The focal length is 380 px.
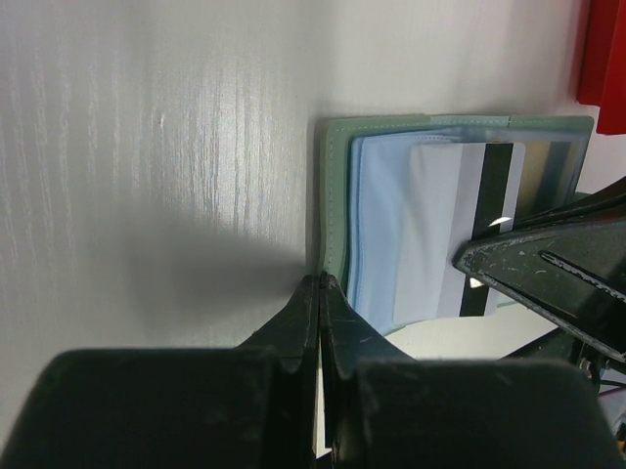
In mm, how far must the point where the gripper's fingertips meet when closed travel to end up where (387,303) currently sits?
36

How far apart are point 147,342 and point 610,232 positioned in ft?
0.602

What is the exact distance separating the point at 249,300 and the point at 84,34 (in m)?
0.089

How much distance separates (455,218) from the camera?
0.165m

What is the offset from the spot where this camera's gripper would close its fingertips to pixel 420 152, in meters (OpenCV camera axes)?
(0.039, -0.051, 0.000)

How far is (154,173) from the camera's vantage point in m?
0.103

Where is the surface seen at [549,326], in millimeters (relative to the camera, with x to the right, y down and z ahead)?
(206, 82, 337)

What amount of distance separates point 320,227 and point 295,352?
0.238ft

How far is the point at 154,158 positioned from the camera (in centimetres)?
10.2

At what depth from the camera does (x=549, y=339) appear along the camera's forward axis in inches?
13.54

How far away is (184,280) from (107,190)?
3.5 centimetres

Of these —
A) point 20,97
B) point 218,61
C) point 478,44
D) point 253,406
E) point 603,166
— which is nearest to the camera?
point 253,406

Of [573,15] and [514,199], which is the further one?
[573,15]

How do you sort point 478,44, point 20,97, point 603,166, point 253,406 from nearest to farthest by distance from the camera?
point 253,406 < point 20,97 < point 478,44 < point 603,166

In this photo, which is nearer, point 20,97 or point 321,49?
point 20,97

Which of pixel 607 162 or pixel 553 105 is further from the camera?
pixel 607 162

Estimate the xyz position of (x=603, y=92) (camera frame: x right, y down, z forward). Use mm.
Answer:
(154, -77, 204)

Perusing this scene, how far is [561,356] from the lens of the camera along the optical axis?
36.9 centimetres

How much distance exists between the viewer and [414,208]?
0.512 ft

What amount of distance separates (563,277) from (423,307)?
6.2 centimetres

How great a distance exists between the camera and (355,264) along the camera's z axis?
15.0 centimetres

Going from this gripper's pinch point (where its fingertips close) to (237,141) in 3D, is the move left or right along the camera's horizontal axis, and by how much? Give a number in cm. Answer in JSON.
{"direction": "left", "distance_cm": 2.5}

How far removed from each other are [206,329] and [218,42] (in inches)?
3.48

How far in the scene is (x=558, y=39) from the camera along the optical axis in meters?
0.202

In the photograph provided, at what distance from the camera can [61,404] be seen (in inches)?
1.23

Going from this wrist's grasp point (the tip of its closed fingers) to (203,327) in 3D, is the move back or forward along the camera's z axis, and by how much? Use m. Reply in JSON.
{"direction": "back", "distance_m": 0.022}

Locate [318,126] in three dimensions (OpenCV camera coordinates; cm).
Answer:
(0.0, -3.7, 13.0)
